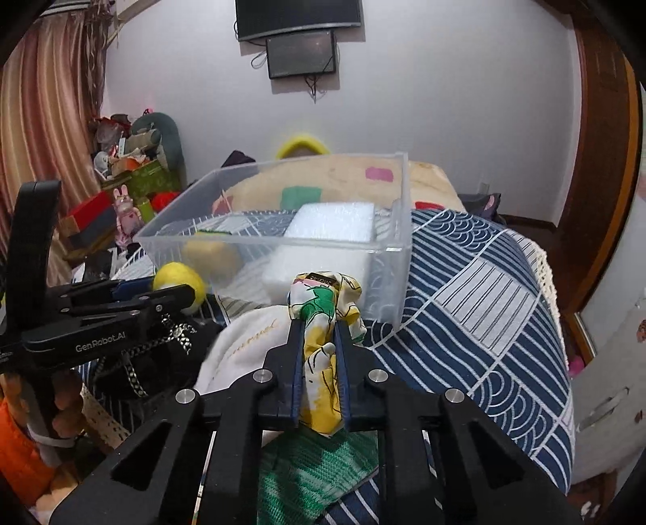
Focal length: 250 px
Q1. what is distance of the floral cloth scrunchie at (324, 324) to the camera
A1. 112 mm

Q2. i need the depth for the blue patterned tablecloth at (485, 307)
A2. 162 mm

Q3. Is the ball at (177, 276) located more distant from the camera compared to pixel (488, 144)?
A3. no

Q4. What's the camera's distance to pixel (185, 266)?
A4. 193 mm

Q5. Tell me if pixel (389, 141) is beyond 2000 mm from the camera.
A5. no

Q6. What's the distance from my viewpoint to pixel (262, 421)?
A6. 64 mm

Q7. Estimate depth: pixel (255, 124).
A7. 1388 mm

